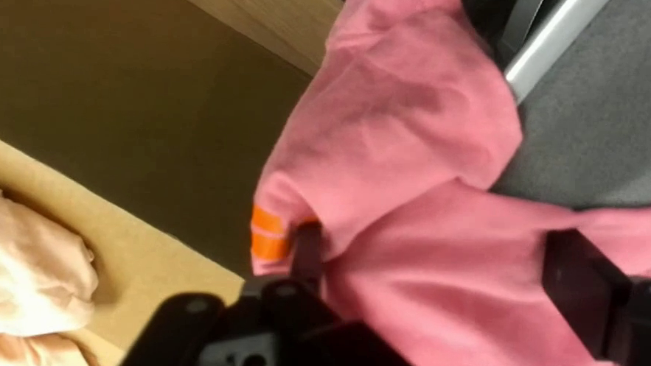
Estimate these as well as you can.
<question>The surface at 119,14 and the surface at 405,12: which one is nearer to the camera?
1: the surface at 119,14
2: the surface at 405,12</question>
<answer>2</answer>
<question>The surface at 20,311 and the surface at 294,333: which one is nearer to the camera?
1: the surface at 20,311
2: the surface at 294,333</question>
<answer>2</answer>
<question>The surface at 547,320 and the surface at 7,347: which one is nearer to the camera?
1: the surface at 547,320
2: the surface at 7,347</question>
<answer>1</answer>
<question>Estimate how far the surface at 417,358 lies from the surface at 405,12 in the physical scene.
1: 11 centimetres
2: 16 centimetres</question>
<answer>1</answer>
